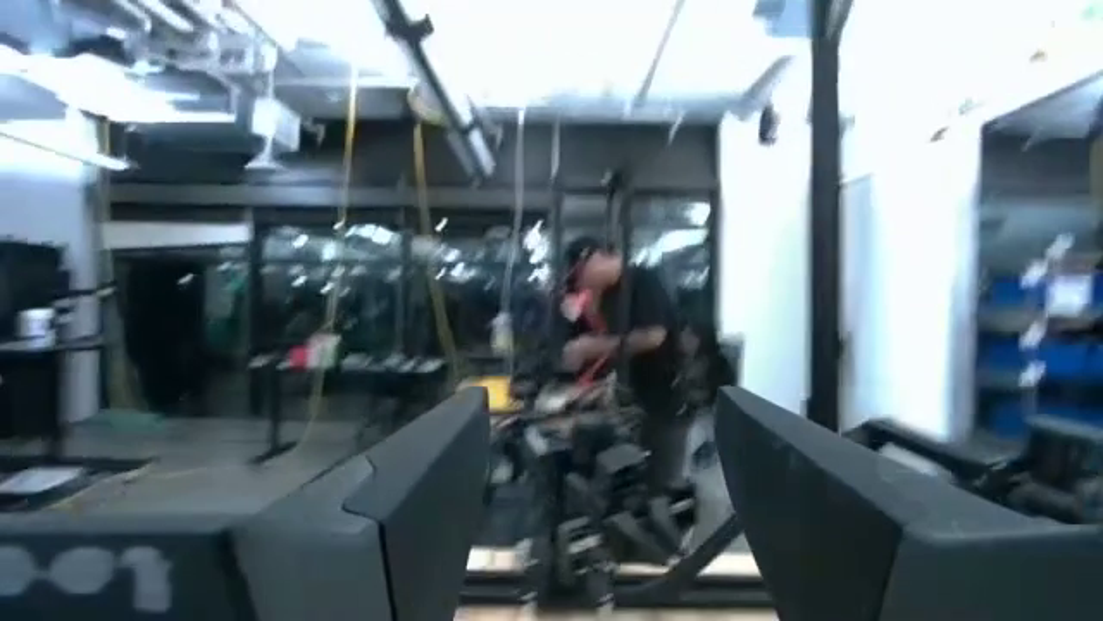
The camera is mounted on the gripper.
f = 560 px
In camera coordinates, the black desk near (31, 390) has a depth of 4329 millimeters.
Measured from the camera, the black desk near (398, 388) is 4814 millimeters away.
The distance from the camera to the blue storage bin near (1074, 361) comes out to 2732 millimeters.
